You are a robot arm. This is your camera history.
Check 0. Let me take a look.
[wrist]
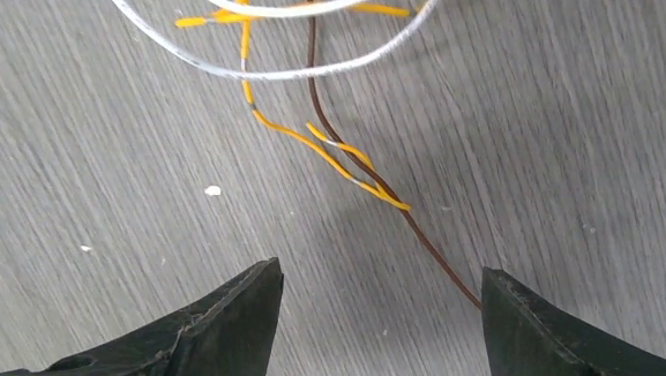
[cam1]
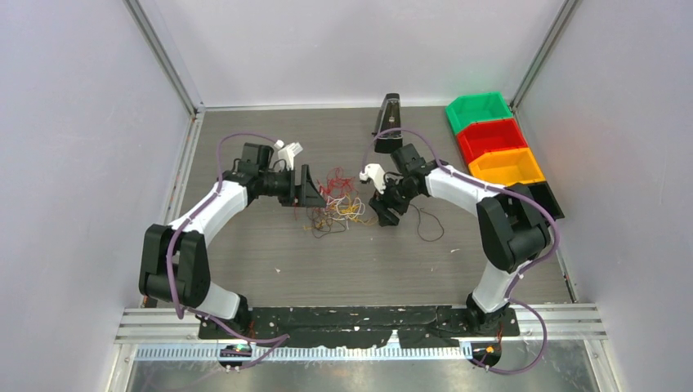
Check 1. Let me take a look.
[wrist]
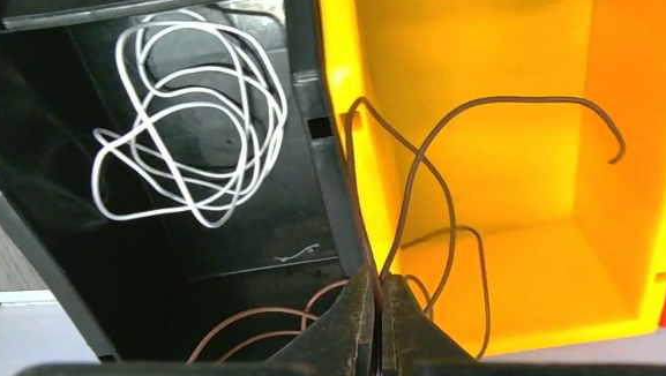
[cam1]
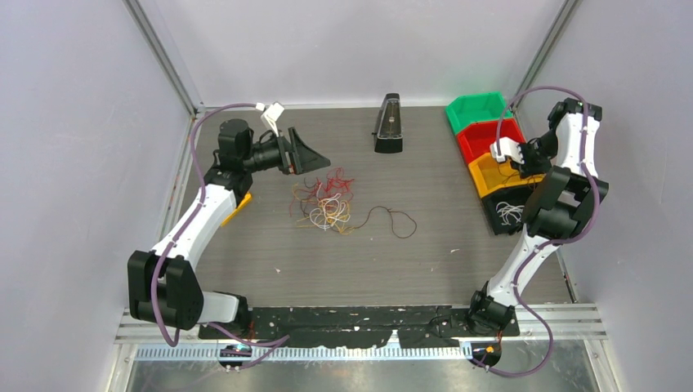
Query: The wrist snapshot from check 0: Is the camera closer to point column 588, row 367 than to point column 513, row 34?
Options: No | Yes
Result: Yes
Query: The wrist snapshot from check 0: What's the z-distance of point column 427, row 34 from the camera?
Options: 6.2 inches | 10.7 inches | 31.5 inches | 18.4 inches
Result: 6.2 inches
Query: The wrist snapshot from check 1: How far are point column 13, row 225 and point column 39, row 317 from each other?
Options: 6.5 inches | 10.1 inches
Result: 6.5 inches
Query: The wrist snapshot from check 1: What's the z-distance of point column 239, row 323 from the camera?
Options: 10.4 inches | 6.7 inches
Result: 10.4 inches
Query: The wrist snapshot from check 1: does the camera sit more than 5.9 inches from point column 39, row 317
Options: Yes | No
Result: Yes
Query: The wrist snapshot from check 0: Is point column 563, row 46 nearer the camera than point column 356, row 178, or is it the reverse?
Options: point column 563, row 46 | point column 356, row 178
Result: point column 563, row 46
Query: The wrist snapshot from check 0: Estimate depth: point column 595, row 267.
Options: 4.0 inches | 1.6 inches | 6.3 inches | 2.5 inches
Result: 6.3 inches
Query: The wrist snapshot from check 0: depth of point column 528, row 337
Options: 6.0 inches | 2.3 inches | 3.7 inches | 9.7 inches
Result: 3.7 inches
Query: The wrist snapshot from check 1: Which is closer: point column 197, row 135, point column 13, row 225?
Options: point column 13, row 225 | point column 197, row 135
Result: point column 13, row 225
